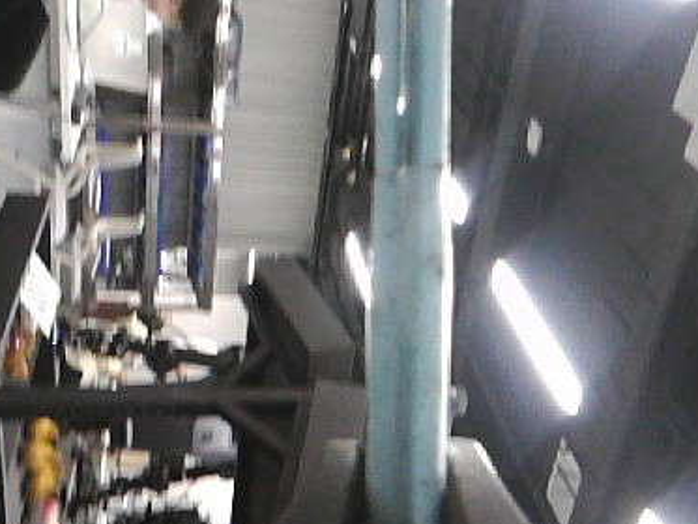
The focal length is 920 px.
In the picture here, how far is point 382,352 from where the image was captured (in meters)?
0.105

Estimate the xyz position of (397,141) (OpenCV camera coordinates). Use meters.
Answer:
(0.006, -0.014, 0.107)

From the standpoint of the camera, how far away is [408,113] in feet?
0.345

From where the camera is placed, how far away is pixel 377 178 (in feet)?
0.350

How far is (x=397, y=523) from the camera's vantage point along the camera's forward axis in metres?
0.102

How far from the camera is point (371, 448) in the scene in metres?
0.107

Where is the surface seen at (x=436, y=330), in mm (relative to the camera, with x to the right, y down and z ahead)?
(10, 8, 108)

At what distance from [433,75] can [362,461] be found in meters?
0.049

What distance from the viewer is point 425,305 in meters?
0.107

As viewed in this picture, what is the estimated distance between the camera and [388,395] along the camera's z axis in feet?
0.345

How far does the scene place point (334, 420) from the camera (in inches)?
64.91

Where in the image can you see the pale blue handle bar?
(407, 238)
